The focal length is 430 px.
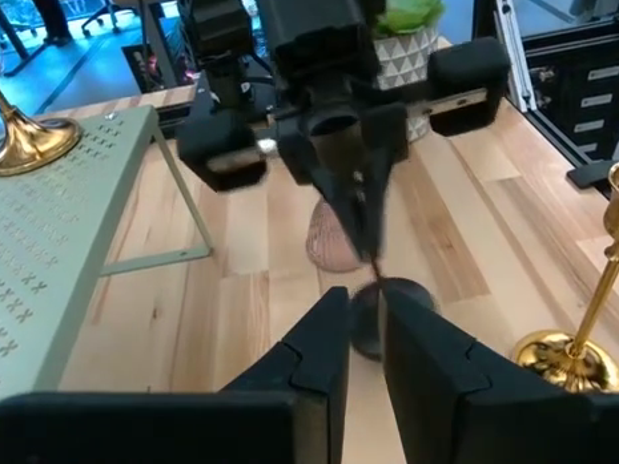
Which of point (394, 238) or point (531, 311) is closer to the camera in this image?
point (531, 311)

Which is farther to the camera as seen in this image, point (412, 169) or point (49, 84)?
point (49, 84)

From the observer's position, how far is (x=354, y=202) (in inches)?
9.06

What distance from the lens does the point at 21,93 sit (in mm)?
3344

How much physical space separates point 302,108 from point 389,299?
169mm

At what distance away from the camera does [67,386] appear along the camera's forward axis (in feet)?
1.137

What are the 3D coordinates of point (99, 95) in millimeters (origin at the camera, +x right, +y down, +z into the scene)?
(-1457, -952, 3040)

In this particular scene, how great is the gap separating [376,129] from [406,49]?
0.254 metres

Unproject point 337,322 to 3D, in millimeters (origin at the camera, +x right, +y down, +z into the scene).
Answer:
(5, 17, 83)

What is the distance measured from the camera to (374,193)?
0.763ft

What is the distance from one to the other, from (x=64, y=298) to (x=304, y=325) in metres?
0.157

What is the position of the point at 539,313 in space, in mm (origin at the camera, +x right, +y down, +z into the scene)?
(173, 61, 316)

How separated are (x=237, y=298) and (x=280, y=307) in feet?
0.140

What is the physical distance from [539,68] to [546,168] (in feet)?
0.823

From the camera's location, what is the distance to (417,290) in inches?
13.45

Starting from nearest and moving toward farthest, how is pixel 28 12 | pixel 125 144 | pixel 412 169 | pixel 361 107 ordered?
pixel 361 107 → pixel 125 144 → pixel 412 169 → pixel 28 12

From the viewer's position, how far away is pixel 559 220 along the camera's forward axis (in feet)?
1.249

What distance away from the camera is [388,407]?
28.5 centimetres

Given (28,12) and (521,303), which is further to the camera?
(28,12)

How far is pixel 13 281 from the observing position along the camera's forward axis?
210 mm

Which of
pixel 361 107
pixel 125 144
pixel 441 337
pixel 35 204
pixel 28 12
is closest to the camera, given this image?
pixel 441 337

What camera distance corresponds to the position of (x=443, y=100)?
9.45 inches

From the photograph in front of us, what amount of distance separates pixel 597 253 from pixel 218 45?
1.564 ft
